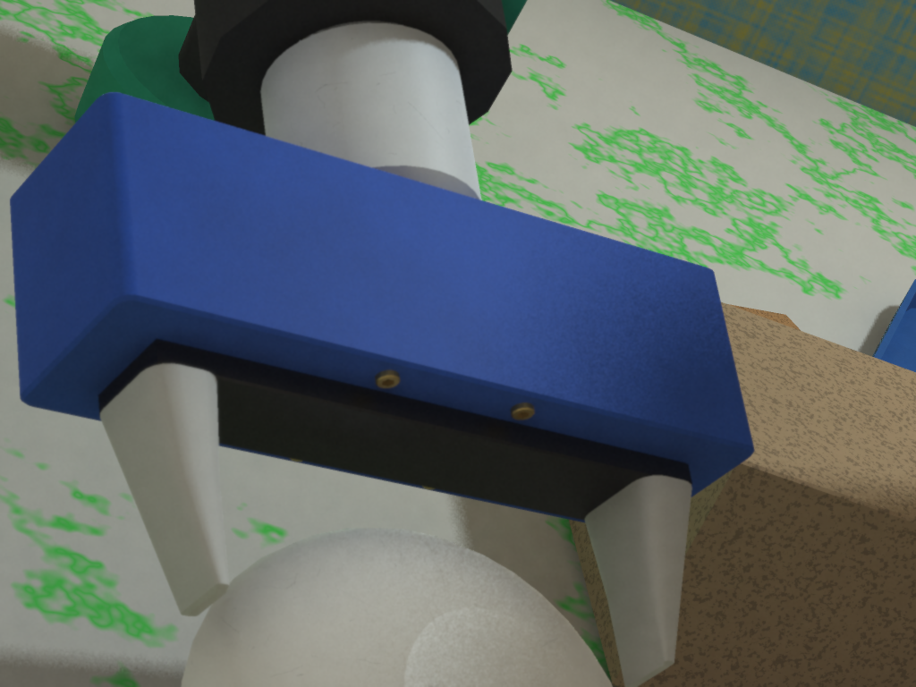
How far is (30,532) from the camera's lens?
1.958 ft

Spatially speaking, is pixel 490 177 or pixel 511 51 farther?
pixel 511 51

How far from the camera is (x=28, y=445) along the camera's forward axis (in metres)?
0.631

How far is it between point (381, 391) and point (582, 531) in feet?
0.765

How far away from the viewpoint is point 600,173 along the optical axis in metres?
1.007

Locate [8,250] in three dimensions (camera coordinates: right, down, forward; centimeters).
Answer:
(-13.4, -2.8, 72.1)

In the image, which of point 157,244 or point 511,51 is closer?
point 157,244

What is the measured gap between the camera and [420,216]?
1.643 ft

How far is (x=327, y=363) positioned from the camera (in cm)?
47.2

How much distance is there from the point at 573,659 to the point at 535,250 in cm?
9.3

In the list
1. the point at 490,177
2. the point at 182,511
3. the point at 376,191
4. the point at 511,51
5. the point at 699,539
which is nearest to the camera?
the point at 182,511

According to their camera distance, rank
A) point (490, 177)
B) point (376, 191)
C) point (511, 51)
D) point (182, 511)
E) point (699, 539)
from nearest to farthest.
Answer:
1. point (182, 511)
2. point (376, 191)
3. point (699, 539)
4. point (490, 177)
5. point (511, 51)

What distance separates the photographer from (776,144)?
1149 mm

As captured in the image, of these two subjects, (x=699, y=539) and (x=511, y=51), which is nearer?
(x=699, y=539)

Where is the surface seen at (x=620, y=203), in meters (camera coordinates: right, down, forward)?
(0.066, -0.057, 0.985)

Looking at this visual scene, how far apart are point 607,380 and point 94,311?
0.387ft

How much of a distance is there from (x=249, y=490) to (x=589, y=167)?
15.02 inches

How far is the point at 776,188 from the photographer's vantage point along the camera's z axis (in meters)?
1.090

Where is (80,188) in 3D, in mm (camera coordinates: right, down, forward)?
(-73, -30, 464)

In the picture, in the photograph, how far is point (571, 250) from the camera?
0.525 meters

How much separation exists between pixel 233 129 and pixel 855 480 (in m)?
0.233

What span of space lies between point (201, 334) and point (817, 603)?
0.247 metres

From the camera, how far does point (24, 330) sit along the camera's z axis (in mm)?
472
